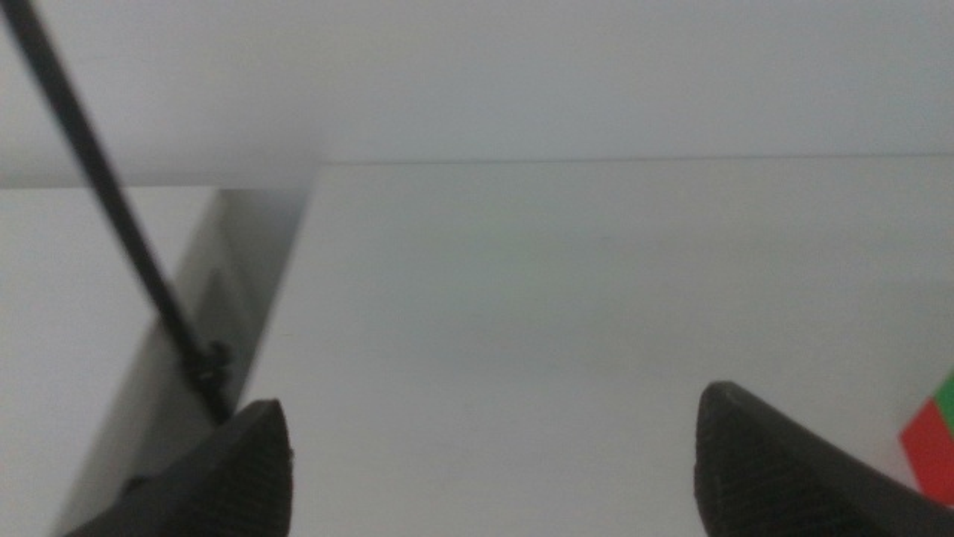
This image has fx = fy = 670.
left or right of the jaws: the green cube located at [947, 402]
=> Right, that's it.
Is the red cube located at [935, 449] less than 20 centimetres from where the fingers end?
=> No
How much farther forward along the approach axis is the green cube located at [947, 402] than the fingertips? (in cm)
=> Roughly 26.0 centimetres.
